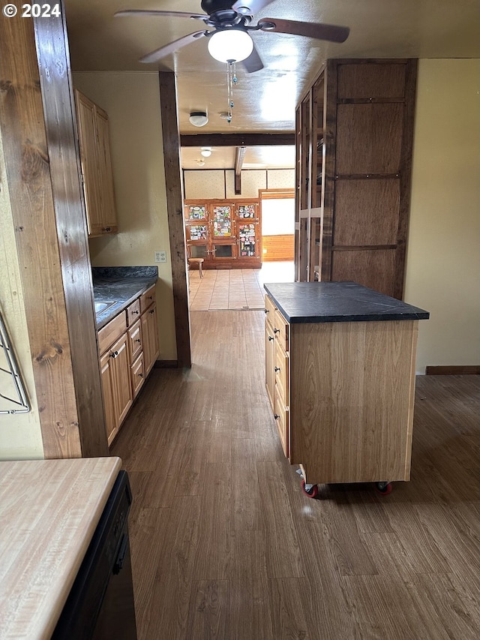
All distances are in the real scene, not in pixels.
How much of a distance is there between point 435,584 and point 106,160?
3.57 metres

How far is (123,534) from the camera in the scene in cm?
95

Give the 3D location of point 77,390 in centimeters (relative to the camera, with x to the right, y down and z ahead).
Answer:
(-40, 18, 104)

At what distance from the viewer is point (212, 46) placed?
207 centimetres

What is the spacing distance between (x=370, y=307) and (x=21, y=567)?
1722 mm

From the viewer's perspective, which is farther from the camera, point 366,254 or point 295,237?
point 295,237

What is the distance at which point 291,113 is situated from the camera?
5277 mm

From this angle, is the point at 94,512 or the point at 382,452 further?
the point at 382,452

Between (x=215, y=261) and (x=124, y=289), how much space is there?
28.5 ft

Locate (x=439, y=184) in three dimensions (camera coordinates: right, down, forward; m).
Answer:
(1.65, -1.12, 3.46)

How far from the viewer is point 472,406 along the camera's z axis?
310cm

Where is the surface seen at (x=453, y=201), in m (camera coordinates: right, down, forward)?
(1.78, -0.99, 3.49)

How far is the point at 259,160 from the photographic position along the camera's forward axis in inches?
400

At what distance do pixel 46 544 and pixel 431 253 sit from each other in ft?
11.7

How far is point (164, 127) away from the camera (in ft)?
11.8

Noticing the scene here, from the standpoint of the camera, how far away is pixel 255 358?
4246mm

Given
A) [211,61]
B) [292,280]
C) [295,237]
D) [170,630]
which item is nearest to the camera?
[170,630]

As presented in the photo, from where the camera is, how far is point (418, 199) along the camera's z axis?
3480 mm

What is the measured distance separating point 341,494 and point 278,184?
11088 millimetres

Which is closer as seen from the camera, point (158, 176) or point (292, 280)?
point (158, 176)

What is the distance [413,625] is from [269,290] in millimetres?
1794

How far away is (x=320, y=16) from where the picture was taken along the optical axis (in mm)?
2576

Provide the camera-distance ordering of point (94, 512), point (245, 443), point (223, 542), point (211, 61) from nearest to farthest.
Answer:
point (94, 512) < point (223, 542) < point (245, 443) < point (211, 61)
